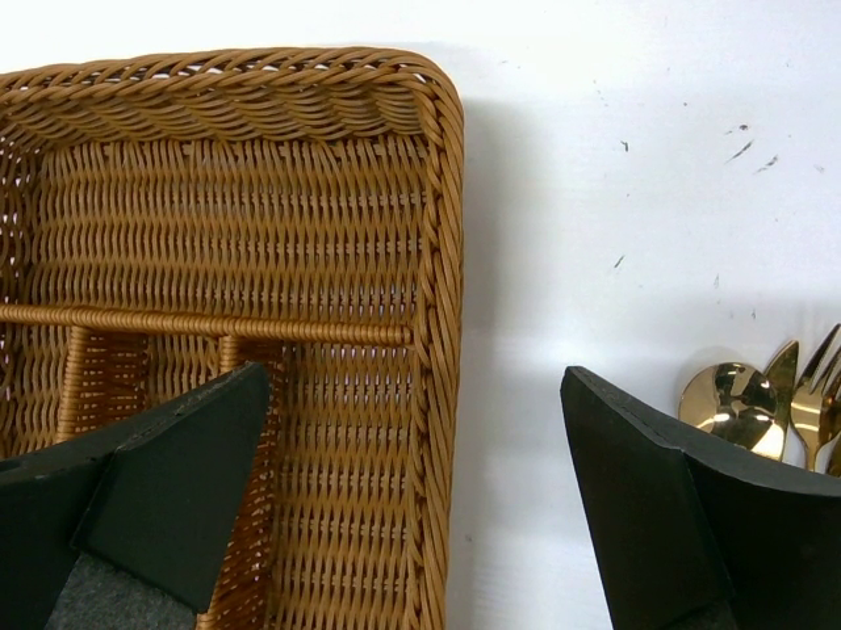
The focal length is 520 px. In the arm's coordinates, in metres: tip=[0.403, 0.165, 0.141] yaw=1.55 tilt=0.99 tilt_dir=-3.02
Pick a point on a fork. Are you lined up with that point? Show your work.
Fork: pixel (807, 403)
Going straight down, the gripper lands at: (451, 374)
Gap right in the image ~ 0.154 m
Gap up in the image ~ -0.014 m
Image right, in the arm's axes = (cos(yaw), sin(yaw)) = (cos(1.55), sin(1.55)) = (0.021, 1.000)
Image up, in the arm's axes = (-sin(yaw), cos(yaw)) = (-1.000, 0.021)
Move = gap right * image right + gap up * image up = 0.154 * (0.021, 1.000) + (-0.014) * (-1.000, 0.021) = (0.017, 0.154) m
Target = tip + move = (0.403, 0.165) + (0.017, 0.154) = (0.420, 0.319) m
Distance to move = sqrt(0.017**2 + 0.154**2) = 0.155 m
Lined up (within 0.02 m)? 0.155 >= 0.02, so no
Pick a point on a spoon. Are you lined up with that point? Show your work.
Spoon: pixel (728, 400)
Going straight down, the gripper lands at: (451, 374)
Gap right in the image ~ 0.113 m
Gap up in the image ~ -0.012 m
Image right, in the arm's axes = (cos(yaw), sin(yaw)) = (cos(1.55), sin(1.55)) = (0.021, 1.000)
Image up, in the arm's axes = (-sin(yaw), cos(yaw)) = (-1.000, 0.021)
Move = gap right * image right + gap up * image up = 0.113 * (0.021, 1.000) + (-0.012) * (-1.000, 0.021) = (0.014, 0.113) m
Target = tip + move = (0.403, 0.165) + (0.014, 0.113) = (0.417, 0.278) m
Distance to move = sqrt(0.014**2 + 0.113**2) = 0.114 m
Lined up (within 0.02 m)? 0.114 >= 0.02, so no
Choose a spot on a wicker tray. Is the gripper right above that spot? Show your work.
Wicker tray: pixel (212, 210)
Going straight down, the gripper lands at: (451, 374)
Gap right in the image ~ -0.149 m
Gap up in the image ~ 0.093 m
Image right, in the arm's axes = (cos(yaw), sin(yaw)) = (cos(1.55), sin(1.55)) = (0.021, 1.000)
Image up, in the arm's axes = (-sin(yaw), cos(yaw)) = (-1.000, 0.021)
Move = gap right * image right + gap up * image up = -0.149 * (0.021, 1.000) + 0.093 * (-1.000, 0.021) = (-0.096, -0.147) m
Target = tip + move = (0.403, 0.165) + (-0.096, -0.147) = (0.307, 0.018) m
Distance to move = sqrt((-0.096)**2 + (-0.147)**2) = 0.176 m
Lined up (within 0.02 m)? 0.176 >= 0.02, so no
